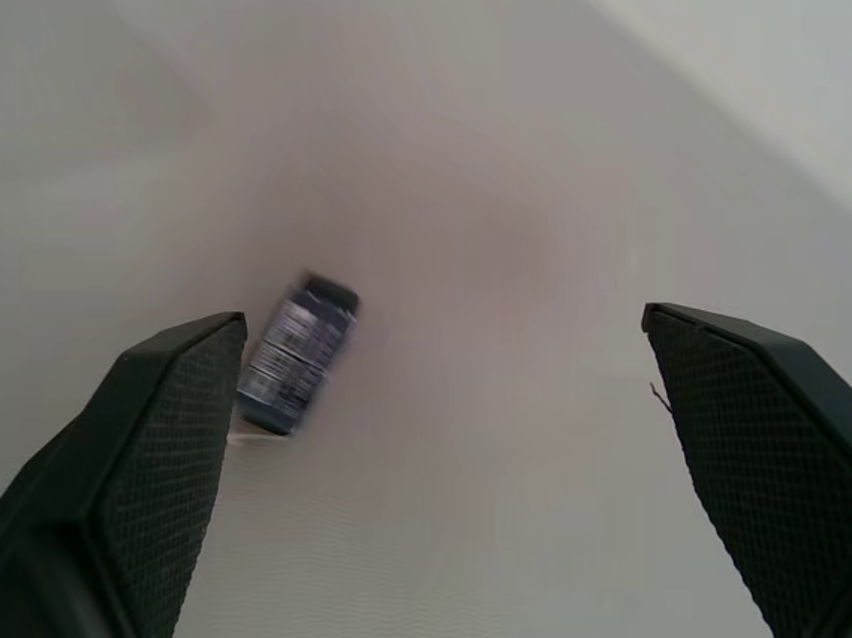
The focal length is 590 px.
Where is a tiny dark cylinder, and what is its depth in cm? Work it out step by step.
Pixel: (297, 355)
Edge pixels: (257, 425), (335, 281)
Span in pixels = sqrt((335 - 257)^2 + (425 - 281)^2) = 164 px
True span ≈ 3.2 cm
Depth = focal length * true span / span in pixels = 590 * 3.2 / 164 = 11.5 cm
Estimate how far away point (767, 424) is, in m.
0.07
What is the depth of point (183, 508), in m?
0.07
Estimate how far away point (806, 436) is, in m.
0.06
